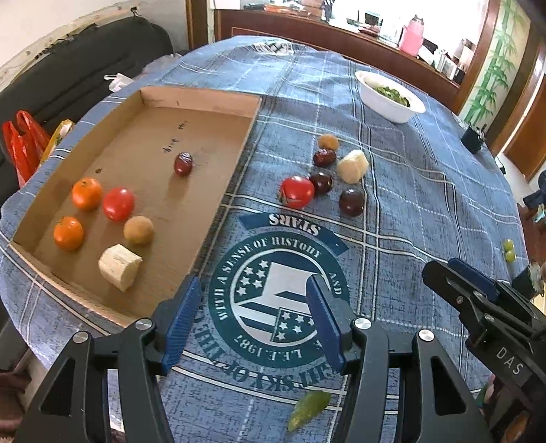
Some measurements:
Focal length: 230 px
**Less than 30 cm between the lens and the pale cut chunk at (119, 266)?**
yes

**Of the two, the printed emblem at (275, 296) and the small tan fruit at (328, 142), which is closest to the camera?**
The printed emblem is nearer the lens.

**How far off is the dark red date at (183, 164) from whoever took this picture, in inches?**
Somewhere near 8.6 in.

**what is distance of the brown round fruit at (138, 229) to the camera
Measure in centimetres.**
Somewhere near 16.8 cm.

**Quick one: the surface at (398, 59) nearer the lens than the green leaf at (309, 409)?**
no

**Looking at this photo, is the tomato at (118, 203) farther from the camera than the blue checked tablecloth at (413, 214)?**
no

